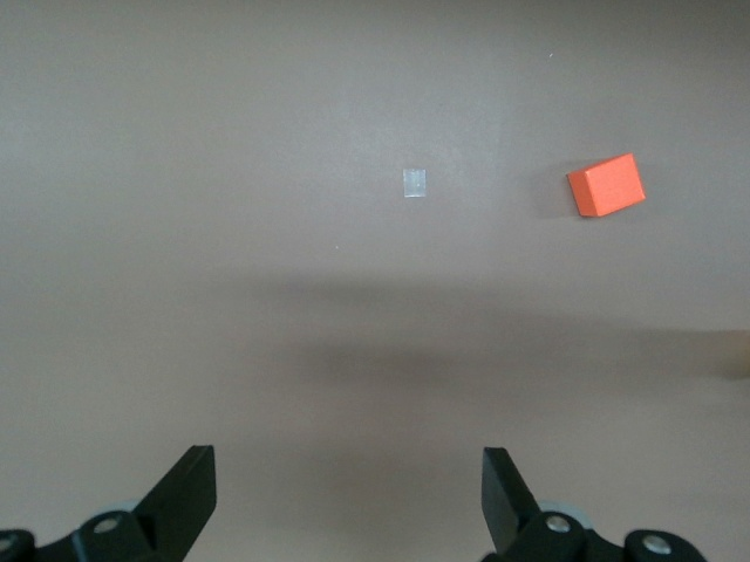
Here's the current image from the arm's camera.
(1) Move the jaws to point at the orange cube: how far each way? [centimetres]
Solution: Jog 23.9 centimeters to the right and 13.6 centimeters up.
(2) How far away does the orange cube sit from the point where this was shot? [centimetres]
Solution: It's 45.1 centimeters away.
